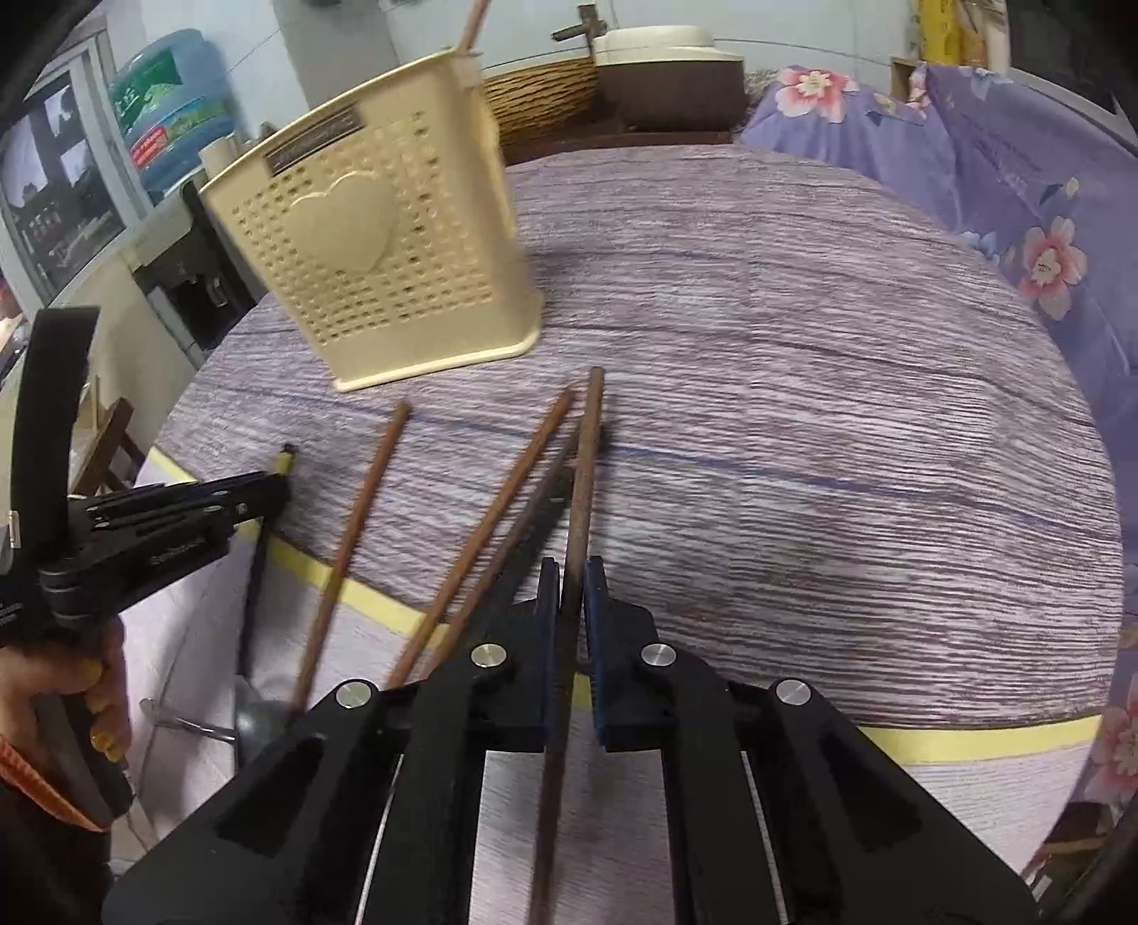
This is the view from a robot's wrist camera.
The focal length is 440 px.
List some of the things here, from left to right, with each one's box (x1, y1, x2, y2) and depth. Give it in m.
cream plastic basket: [203, 50, 542, 391]; 0.156 m
brown wicker basket: [484, 57, 597, 145]; 0.557 m

